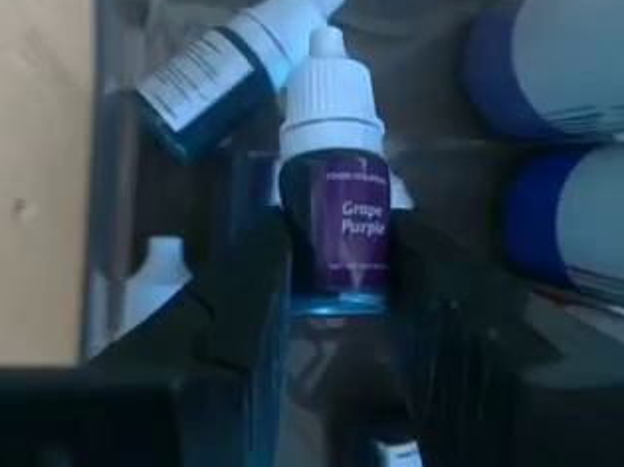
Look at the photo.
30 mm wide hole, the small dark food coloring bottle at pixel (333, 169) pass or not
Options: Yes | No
Yes
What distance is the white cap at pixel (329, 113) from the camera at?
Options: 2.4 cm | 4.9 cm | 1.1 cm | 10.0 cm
10.0 cm
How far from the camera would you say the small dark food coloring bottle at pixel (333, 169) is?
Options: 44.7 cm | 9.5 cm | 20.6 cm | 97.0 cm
9.5 cm
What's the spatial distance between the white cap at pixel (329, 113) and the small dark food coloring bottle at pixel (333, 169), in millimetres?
10 mm
